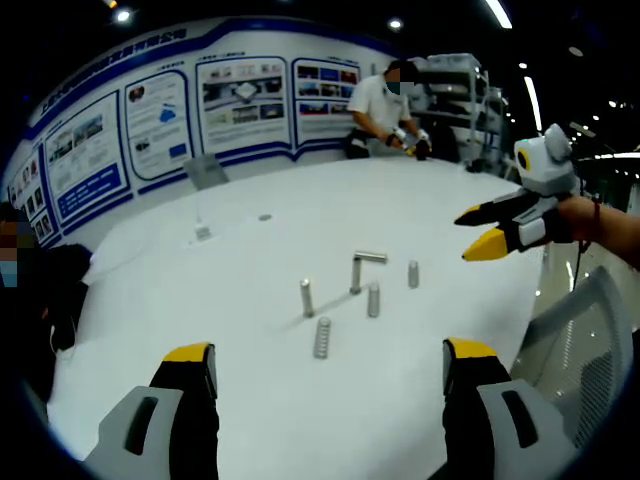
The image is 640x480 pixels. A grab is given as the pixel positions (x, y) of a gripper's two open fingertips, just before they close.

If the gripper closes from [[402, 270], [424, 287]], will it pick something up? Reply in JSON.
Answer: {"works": false, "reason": "slips"}

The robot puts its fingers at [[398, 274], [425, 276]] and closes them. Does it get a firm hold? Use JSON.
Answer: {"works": true}

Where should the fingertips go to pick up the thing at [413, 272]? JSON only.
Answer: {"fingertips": [[401, 275], [423, 276]]}

